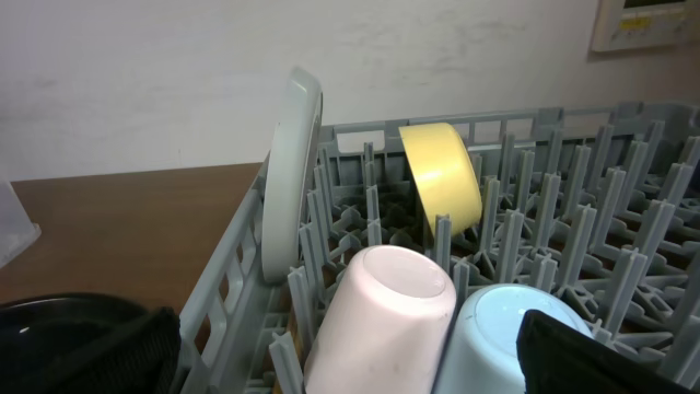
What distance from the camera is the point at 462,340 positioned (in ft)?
0.536

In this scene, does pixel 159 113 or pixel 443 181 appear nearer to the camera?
pixel 443 181

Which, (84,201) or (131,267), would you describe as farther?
(84,201)

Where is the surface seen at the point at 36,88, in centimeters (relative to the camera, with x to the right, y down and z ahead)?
(-52.4, -18.2, 59.4)

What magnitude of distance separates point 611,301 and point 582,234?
0.058 meters

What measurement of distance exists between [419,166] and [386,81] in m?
0.317

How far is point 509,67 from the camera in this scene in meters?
0.550

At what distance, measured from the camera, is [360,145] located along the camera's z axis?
481 mm

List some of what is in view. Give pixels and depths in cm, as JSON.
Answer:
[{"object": "pink cup", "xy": [382, 306], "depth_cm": 17.2}]

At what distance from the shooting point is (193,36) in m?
0.547

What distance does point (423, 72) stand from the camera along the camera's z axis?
1.841ft

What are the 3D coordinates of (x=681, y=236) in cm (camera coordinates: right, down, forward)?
(32.7, 4.0, 34.3)

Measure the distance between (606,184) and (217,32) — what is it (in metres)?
0.548

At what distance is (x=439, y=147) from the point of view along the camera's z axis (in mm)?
306

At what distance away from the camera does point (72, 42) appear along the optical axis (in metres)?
0.557

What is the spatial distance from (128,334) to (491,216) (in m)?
0.328

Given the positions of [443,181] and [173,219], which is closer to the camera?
[443,181]

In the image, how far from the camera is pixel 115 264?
1.384 feet
